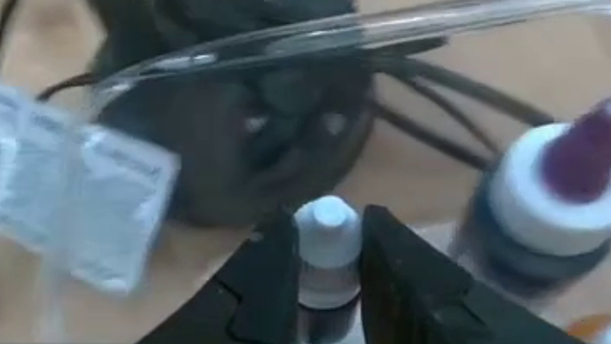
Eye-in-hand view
Out of point (513,182) and point (370,57), closest to the camera is point (513,182).
The vector from point (527,279) to point (194,135) has a length of 5.0 in.
Between point (194,135) and point (403,229), the one more in the foreground is point (403,229).
The camera depth at point (104,267) is 8.0 in.
Of point (302,194) and point (527,279), the more remote from the camera is point (302,194).
Measured point to point, point (104,267) and point (403,229) are 5.6 in apart.
